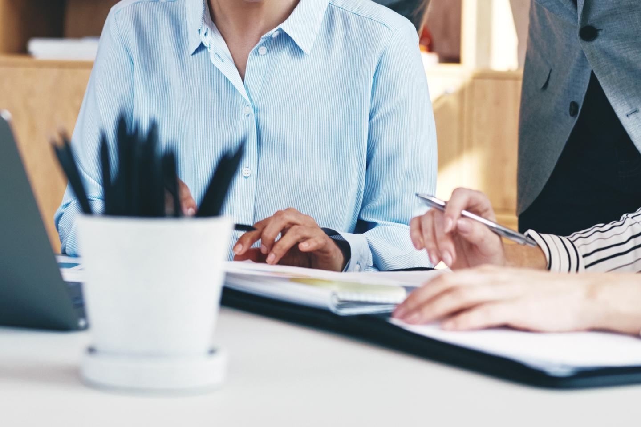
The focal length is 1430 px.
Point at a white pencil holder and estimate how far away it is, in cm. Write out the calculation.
Pixel: (152, 303)
Edge pixels: (151, 219), (154, 392)
Span in pixels = √((154 − 151)² + (392 − 219)²) = 173 px
Physical span ≈ 10.3 cm
Depth = focal length × physical span ÷ span in pixels = 1430 × 10.3 ÷ 173 = 85.1 cm
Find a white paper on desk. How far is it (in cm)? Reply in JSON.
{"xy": [577, 347], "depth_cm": 101.1}
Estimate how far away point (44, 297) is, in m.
1.05
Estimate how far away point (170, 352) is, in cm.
86.3
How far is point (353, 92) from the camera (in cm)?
210.7
